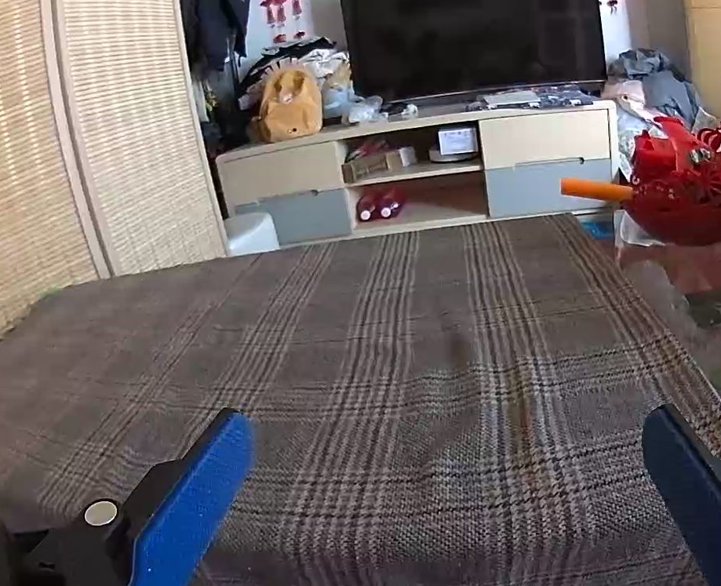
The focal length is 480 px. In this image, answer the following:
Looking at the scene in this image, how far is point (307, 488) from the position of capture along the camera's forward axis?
0.972 ft

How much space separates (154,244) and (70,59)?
508 millimetres

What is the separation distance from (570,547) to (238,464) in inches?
7.93

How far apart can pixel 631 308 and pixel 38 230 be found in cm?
106.8

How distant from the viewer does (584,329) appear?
38.6 cm

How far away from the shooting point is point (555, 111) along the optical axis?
1.445m

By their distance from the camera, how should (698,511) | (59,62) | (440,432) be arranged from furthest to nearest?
1. (59,62)
2. (440,432)
3. (698,511)

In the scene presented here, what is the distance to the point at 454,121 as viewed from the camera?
1.568 metres

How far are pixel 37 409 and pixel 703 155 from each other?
2.734 feet

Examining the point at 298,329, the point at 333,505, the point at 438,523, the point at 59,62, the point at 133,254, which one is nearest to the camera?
the point at 438,523

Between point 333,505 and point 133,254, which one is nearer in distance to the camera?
point 333,505

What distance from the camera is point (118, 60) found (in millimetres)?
973

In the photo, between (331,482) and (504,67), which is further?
(504,67)

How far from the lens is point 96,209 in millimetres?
953

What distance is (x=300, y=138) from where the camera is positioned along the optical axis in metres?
1.691

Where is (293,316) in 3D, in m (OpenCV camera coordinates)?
(-0.075, 0.026, 0.535)

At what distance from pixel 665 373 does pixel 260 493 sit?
11.89 inches

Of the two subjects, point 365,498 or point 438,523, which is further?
point 365,498

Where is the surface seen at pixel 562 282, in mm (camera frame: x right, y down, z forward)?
(209, -11, 470)

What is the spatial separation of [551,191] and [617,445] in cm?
148.6

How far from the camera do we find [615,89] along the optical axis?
1.577 m

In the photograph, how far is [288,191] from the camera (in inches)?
69.81

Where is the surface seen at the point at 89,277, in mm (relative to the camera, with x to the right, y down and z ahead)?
(-616, -30, 965)
